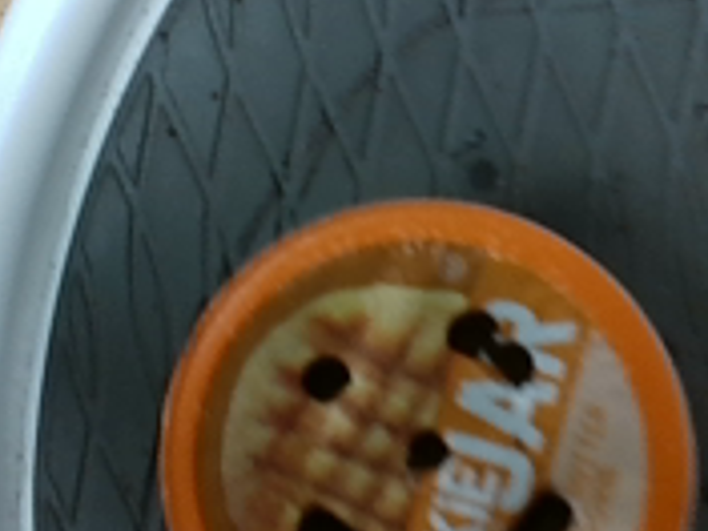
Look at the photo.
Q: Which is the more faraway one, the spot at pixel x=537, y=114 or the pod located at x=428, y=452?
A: the spot at pixel x=537, y=114
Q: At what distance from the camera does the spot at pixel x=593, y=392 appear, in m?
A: 0.119 meters
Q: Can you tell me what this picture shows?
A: A round, orange-rimmed item that looks like a coffee pod, with a printed top and several dark spots on it, sits on a dark grey surface with a diamond pattern and a pale curved edge.
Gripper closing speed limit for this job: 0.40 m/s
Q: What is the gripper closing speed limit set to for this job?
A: The gripper closing speed limit is 0.40 m/s.
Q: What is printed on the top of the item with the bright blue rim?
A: The rim is orange, not blue.
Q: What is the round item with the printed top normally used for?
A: It looks like a single-serve pod, which is normally used to brew one cup of a drink such as coffee.
